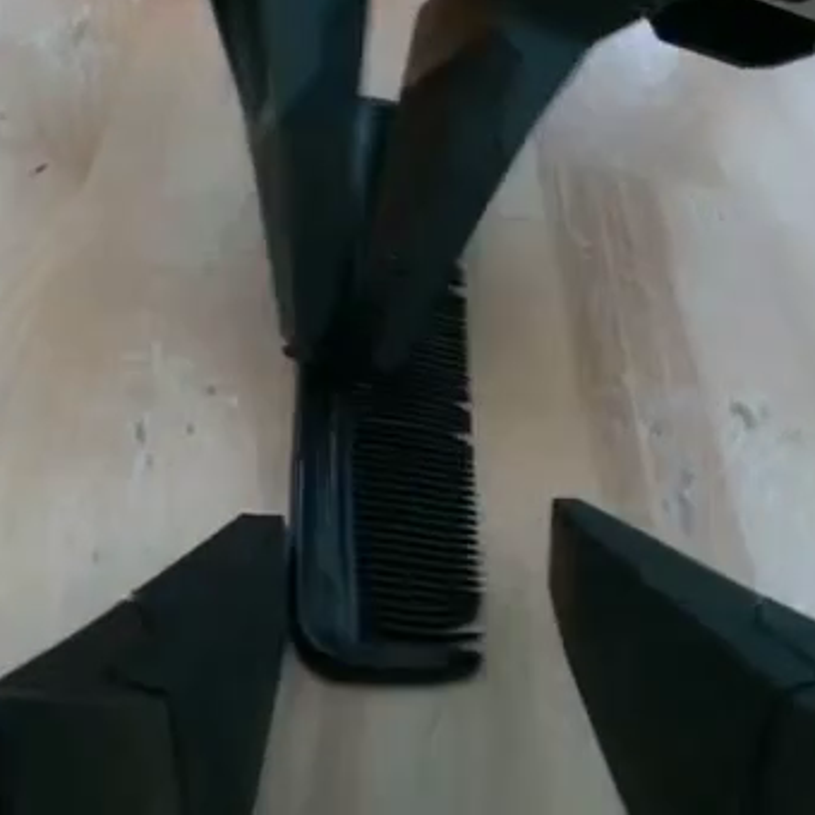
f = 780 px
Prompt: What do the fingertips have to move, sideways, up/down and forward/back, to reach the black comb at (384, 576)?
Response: left: 0.2 in, down: 0.1 in, back: 0.3 in

